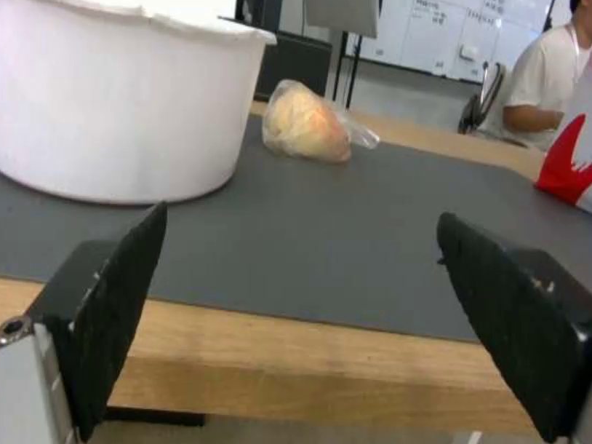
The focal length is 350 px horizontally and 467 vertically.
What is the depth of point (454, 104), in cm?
331.1
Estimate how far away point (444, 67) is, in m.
3.04
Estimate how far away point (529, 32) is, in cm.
301.2
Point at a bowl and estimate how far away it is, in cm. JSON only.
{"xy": [108, 99], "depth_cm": 19.0}
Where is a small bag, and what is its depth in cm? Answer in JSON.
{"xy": [307, 132], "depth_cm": 37.0}
